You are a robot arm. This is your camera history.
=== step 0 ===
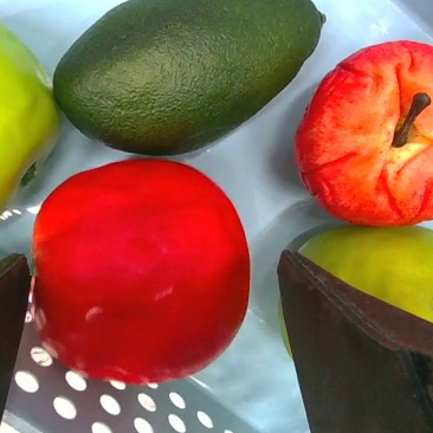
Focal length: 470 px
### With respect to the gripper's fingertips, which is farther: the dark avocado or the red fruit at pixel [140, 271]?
The dark avocado.

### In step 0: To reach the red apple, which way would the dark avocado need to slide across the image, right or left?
Right.

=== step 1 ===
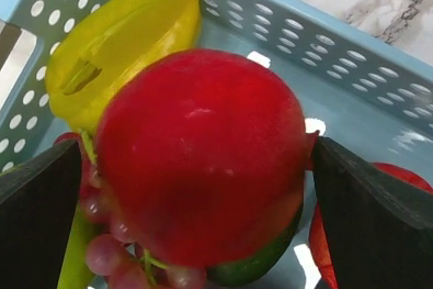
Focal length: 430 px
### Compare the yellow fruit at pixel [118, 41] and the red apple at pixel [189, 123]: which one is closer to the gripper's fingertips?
The red apple.

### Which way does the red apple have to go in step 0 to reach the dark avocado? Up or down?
Up.

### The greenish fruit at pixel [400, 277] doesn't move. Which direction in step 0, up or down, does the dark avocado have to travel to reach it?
Down.

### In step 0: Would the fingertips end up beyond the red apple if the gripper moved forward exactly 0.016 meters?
Nope.

